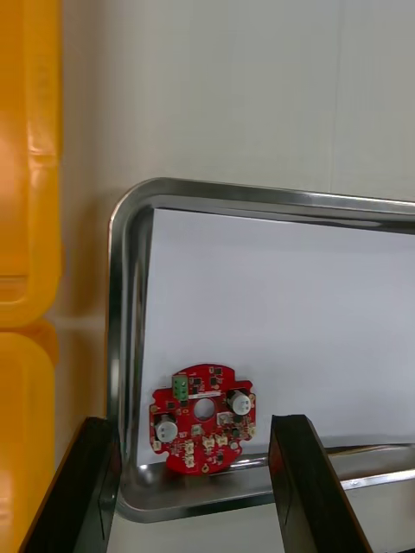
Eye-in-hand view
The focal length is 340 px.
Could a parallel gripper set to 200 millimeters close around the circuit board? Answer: yep
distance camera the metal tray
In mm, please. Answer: 239
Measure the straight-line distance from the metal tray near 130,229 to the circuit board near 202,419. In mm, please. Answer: 168
